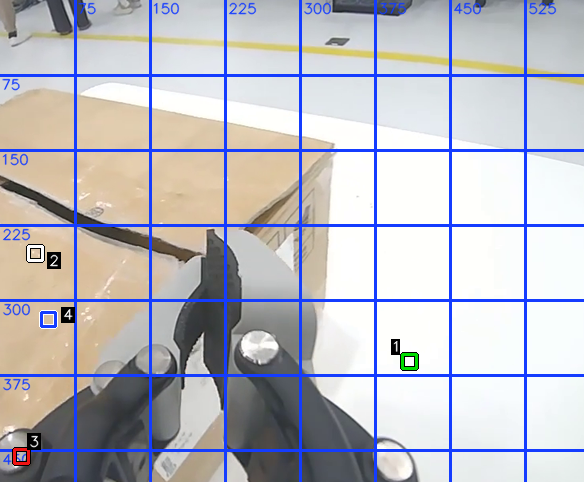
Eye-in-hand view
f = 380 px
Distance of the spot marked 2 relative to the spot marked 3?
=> 14.1cm
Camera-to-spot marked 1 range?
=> 30.8cm
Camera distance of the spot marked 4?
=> 14.3cm
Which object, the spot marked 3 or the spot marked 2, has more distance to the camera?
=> the spot marked 2
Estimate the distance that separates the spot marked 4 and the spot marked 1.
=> 25.8cm
